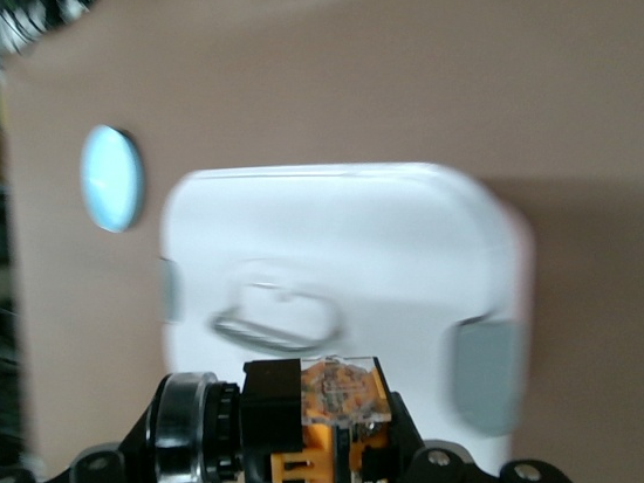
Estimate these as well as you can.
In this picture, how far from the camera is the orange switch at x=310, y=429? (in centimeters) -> The range from the camera to the orange switch at x=310, y=429 is 11.9 centimetres.
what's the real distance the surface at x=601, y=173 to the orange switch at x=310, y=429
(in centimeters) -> The Euclidean distance from the surface at x=601, y=173 to the orange switch at x=310, y=429 measures 32.5 centimetres.
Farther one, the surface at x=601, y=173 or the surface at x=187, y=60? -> In terms of distance to the camera, between the surface at x=601, y=173 and the surface at x=187, y=60 the larger belongs to the surface at x=187, y=60.
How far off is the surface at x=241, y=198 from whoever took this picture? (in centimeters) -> Measured from the camera, the surface at x=241, y=198 is 36.8 centimetres away.
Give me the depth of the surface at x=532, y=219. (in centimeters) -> From where the picture was taken, the surface at x=532, y=219 is about 37.7 centimetres away.
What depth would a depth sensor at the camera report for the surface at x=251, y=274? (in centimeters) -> In camera coordinates, the surface at x=251, y=274 has a depth of 37.1 centimetres.
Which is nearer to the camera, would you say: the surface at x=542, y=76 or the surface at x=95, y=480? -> Out of the surface at x=542, y=76 and the surface at x=95, y=480, closest to the camera is the surface at x=95, y=480.
